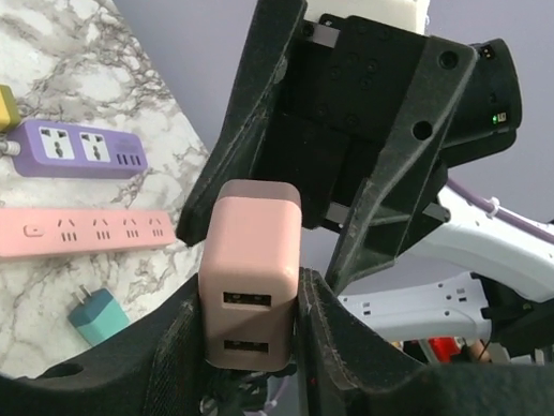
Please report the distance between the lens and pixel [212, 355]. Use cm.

It's roughly 12.6 centimeters from the lens.

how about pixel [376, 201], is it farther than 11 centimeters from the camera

yes

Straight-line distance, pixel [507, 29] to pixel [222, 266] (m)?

0.648 meters

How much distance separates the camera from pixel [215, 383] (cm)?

Around 57.3 centimeters.

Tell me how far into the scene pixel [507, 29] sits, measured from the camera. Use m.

Maybe 0.619 meters.

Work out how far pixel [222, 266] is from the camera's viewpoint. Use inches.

The depth is 4.5 inches.

